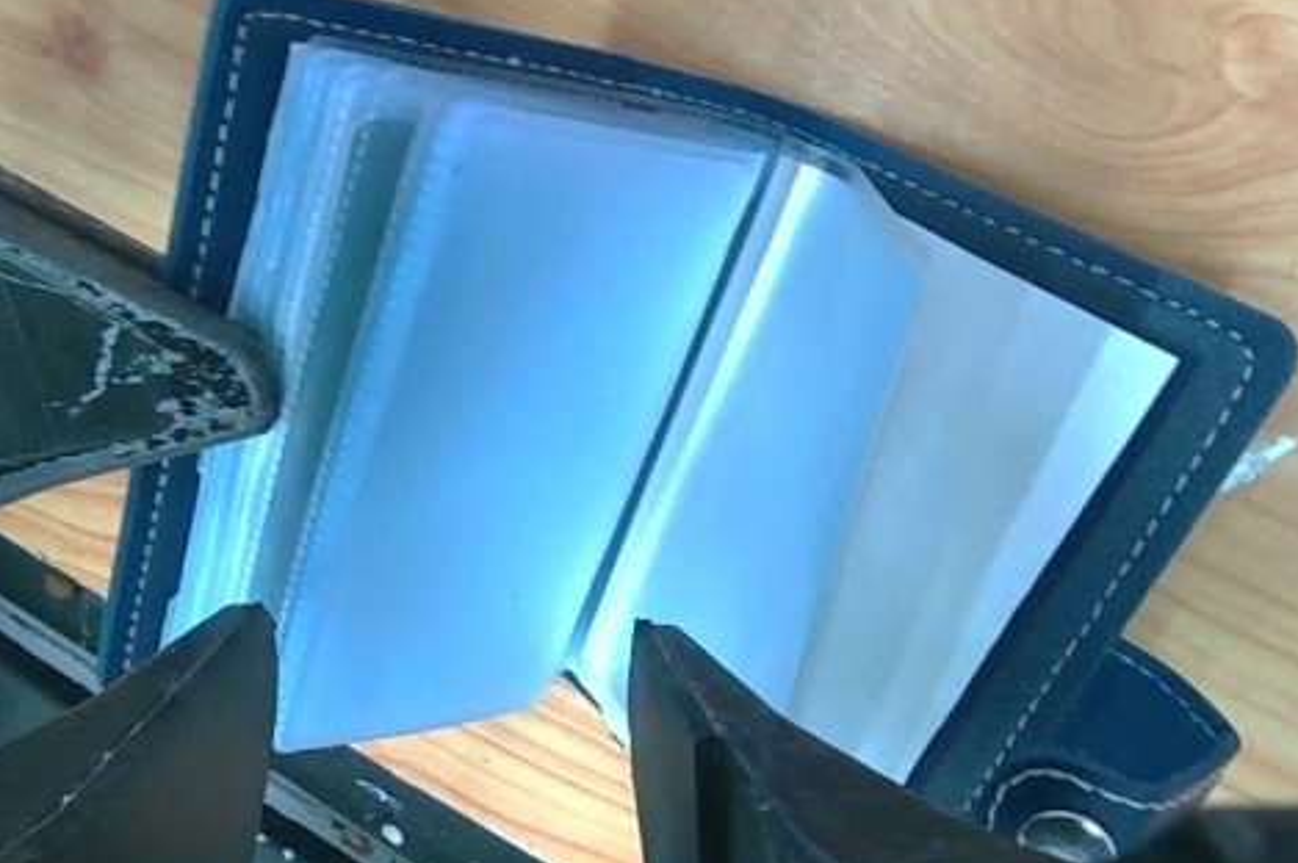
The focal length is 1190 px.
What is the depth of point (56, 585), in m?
0.286
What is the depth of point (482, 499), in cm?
15.7
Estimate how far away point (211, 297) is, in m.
0.144
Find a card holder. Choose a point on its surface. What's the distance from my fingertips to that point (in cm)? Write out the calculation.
Where the fingertips would meet: at (446, 638), depth ≈ 14.9 cm
Card holder: at (723, 383), depth ≈ 16.5 cm
Forward = object depth - fingertip depth = 16.5 - 14.9 = 1.6 cm
Right of the fingertips ≈ 3.8 cm
Down from the fingertips ≈ -3.3 cm
Distance = √(forward² + right² + down²) = √(1.6² + 3.8² + (-3.3)²) = 5.3 cm
